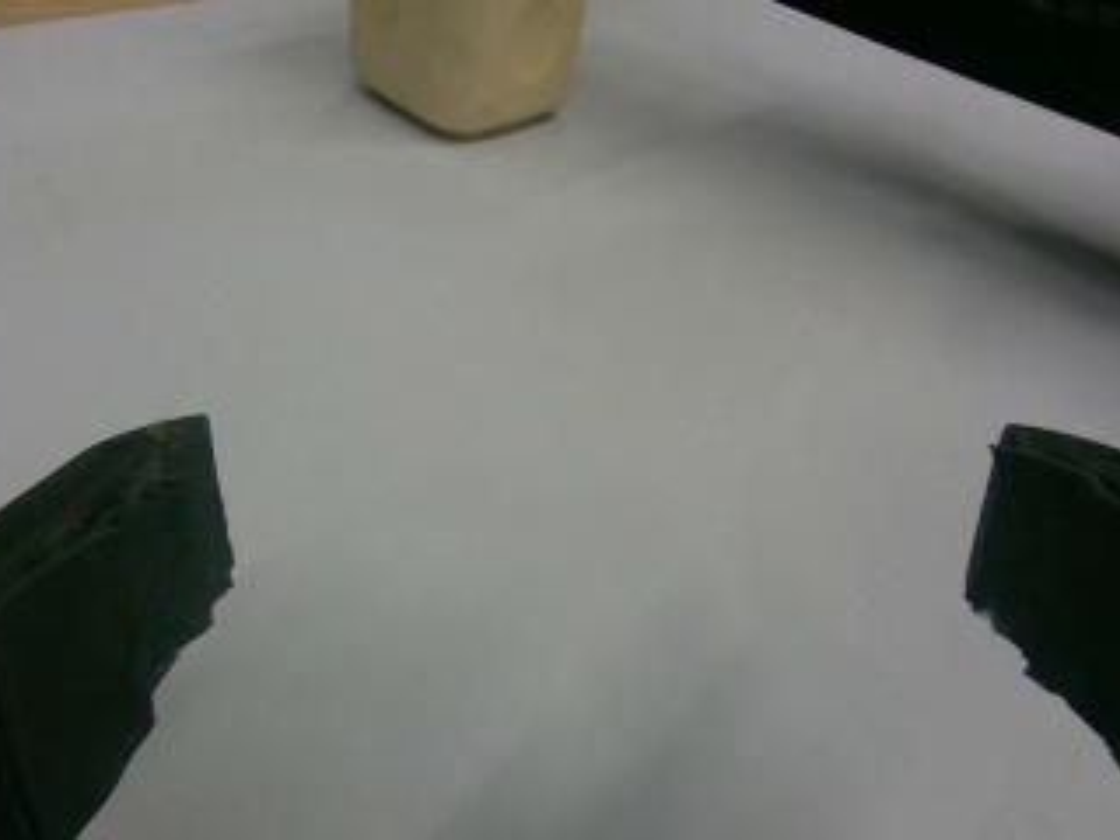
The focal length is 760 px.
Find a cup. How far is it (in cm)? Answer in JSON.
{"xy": [470, 61], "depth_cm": 30.2}
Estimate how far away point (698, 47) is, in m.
0.473
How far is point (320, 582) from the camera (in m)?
0.171
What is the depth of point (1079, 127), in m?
0.482
